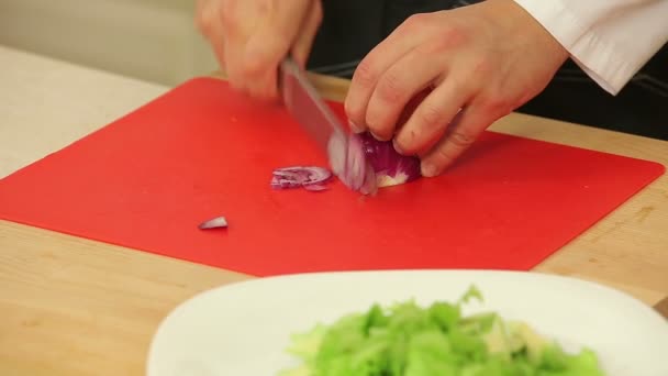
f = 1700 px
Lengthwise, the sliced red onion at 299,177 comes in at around 0.06 m.
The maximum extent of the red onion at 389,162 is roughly 0.07 m.
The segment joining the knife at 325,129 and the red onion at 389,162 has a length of 0.08 m.
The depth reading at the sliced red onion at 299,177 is 1.58 m.
